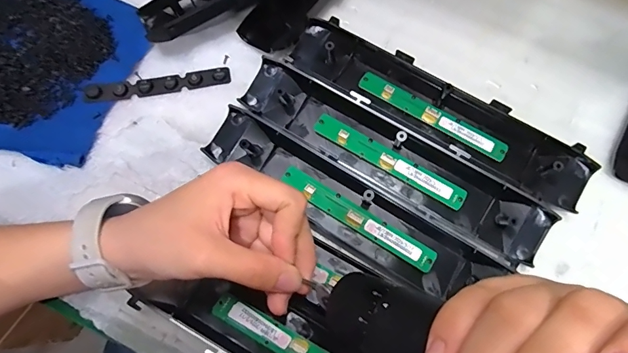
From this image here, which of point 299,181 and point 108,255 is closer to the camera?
point 108,255

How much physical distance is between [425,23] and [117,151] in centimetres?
30.9

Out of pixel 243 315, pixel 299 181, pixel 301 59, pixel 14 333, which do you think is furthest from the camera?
pixel 14 333

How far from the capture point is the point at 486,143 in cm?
34.0

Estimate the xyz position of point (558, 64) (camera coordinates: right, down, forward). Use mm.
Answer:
(231, -106, 377)

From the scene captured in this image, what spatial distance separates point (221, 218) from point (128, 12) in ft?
0.868

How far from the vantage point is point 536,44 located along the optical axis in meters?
0.382

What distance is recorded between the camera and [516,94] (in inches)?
14.38

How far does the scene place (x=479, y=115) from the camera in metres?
0.348

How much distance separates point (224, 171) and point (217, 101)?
0.467 ft

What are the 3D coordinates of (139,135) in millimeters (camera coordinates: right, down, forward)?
(-151, -35, 359)

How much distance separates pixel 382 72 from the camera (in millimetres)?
376

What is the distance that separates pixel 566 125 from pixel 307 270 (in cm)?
27.9

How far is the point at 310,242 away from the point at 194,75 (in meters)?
0.210

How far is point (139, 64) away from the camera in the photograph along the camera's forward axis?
379 millimetres

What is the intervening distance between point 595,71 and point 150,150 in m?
0.413

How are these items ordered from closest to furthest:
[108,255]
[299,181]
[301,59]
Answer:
1. [108,255]
2. [299,181]
3. [301,59]

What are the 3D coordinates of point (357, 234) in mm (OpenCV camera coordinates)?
(36, 48, 327)

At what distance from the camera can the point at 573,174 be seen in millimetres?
334

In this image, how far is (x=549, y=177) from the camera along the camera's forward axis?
1.100ft

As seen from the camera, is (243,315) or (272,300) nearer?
(272,300)

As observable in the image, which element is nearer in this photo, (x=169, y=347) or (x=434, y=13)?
(x=169, y=347)

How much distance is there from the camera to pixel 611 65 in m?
0.375
